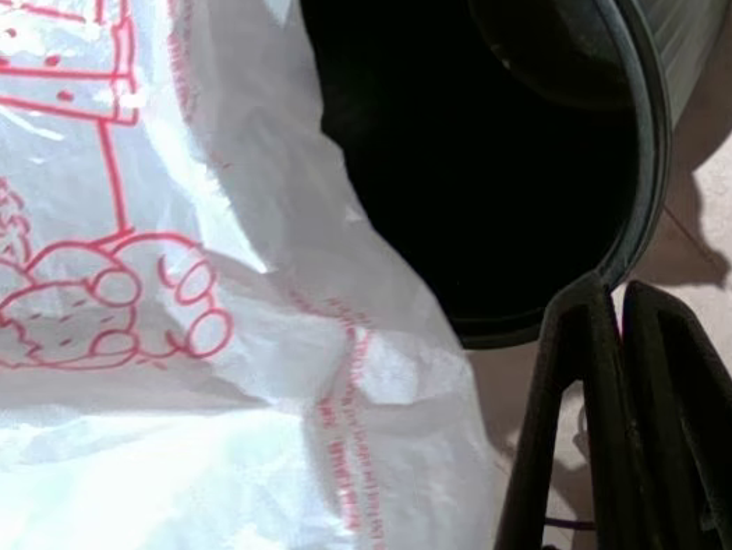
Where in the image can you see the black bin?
(651, 119)

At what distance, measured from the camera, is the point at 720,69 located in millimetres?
609

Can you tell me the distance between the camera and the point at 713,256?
66.8cm

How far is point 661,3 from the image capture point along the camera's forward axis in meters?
0.394

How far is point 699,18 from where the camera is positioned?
482 millimetres

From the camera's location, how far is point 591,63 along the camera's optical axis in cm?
64.4

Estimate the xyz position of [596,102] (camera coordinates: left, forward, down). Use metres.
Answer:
(-0.168, 0.654, -0.127)

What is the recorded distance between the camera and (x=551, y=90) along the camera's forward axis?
670 mm

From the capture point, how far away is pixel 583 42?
0.639 metres

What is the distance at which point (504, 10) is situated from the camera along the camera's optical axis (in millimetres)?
662
